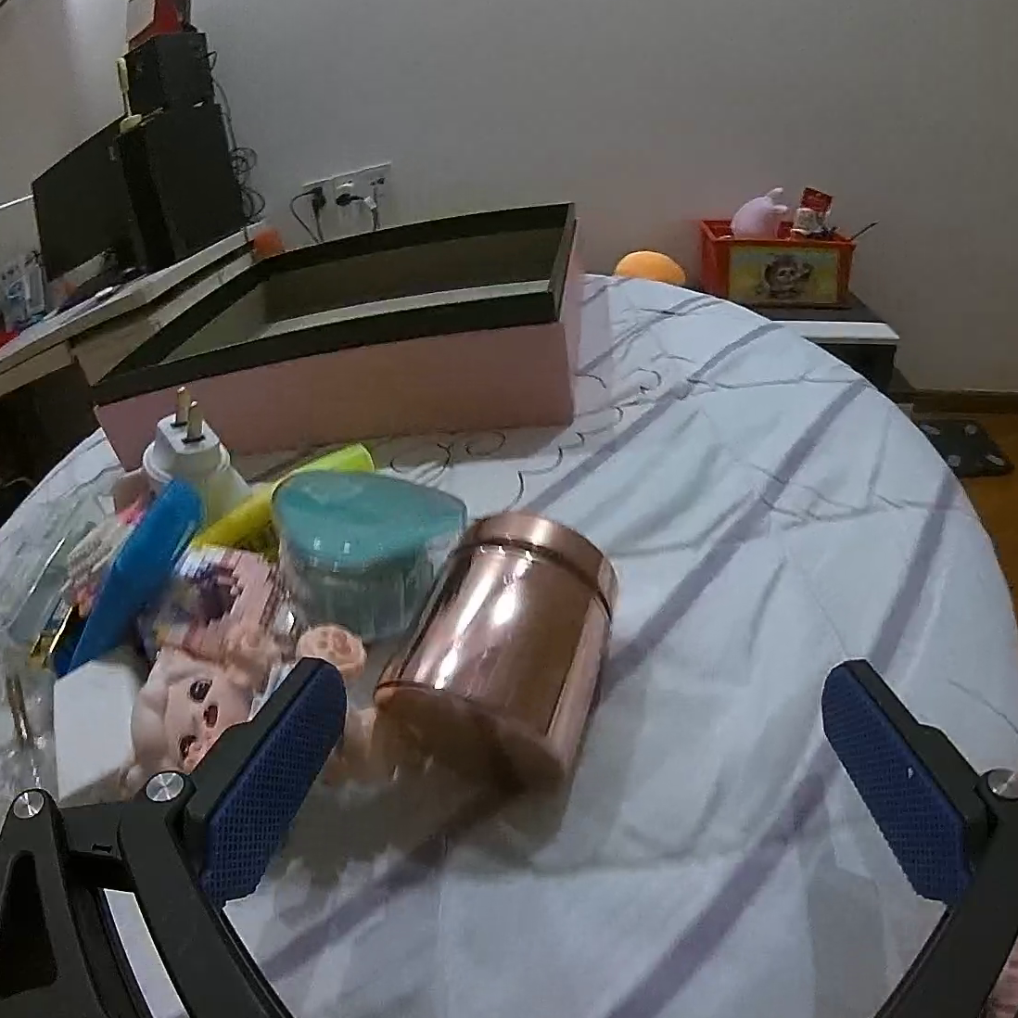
Q1. What's the z-distance of the copper cylinder from the camera?
A1. ~10.9 centimeters

Q2. Not the length, the width: how wide is the copper cylinder?
A2. ~4.3 centimeters

